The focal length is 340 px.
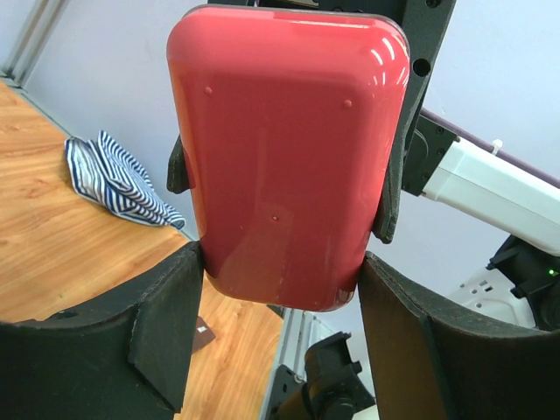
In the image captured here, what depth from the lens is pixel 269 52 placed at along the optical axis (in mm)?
84

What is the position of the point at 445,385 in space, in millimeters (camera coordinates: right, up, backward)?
(30, -32, -64)

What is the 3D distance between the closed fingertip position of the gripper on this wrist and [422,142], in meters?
0.168

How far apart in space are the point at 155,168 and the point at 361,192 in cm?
68.1

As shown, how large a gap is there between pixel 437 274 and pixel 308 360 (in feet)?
1.274

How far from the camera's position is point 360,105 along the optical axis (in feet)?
0.285

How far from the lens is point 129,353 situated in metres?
0.070

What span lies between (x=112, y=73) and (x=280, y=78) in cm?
72.1

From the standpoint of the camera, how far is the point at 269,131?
0.094 m

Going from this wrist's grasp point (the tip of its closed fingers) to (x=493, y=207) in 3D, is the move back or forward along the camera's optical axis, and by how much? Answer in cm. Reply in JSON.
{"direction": "forward", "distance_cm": 15.0}

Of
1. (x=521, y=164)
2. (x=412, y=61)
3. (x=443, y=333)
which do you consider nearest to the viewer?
(x=443, y=333)

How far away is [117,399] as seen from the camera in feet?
0.227

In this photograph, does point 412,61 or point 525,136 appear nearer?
point 412,61

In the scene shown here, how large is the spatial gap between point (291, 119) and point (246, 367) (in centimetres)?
47.4

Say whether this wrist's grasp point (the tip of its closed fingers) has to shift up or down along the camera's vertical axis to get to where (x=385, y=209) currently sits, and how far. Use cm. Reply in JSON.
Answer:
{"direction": "up", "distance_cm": 2.0}

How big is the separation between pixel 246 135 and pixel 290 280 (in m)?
0.060

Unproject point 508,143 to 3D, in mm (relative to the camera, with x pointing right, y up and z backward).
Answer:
(400, 124, -604)

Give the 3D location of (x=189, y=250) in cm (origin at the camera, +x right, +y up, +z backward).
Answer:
(-3.6, -1.4, -12.7)

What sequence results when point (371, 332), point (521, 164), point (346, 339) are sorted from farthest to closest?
1. point (346, 339)
2. point (521, 164)
3. point (371, 332)

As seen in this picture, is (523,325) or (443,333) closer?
(443,333)

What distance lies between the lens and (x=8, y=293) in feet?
1.114

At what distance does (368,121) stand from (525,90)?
2.133 feet

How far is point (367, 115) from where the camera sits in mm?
88

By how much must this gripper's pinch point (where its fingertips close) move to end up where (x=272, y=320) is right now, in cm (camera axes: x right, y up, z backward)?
(-2.3, -17.9, -47.9)

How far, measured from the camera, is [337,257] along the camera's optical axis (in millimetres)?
121

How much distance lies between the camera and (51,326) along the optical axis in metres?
0.060

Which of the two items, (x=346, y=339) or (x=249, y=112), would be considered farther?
(x=346, y=339)
